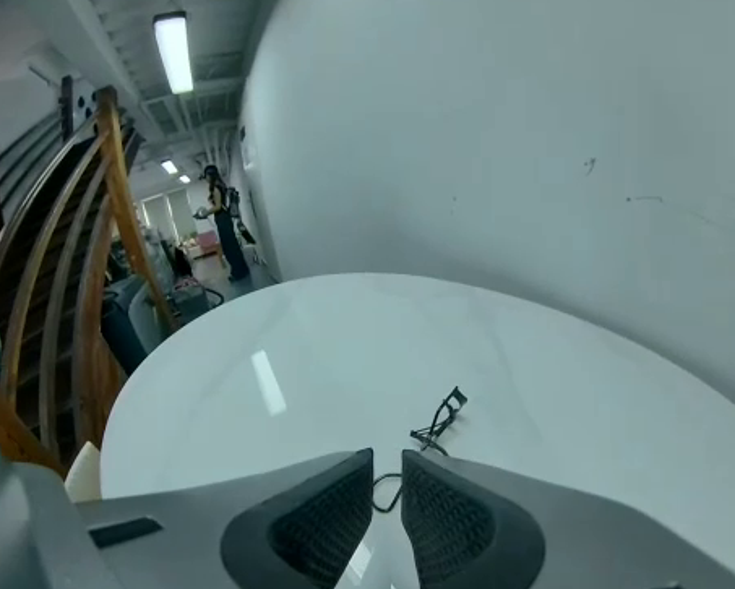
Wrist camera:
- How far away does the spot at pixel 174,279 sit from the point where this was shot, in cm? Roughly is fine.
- I'd estimate 245cm.
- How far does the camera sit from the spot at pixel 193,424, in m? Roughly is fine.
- The camera is 0.21m from the spot at pixel 193,424.
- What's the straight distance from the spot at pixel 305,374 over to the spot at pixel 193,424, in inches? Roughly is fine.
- The distance is about 5in.
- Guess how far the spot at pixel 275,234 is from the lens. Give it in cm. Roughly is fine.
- Maybe 225cm.
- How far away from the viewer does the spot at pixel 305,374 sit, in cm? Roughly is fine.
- 27cm.
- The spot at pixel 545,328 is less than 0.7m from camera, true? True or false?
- true
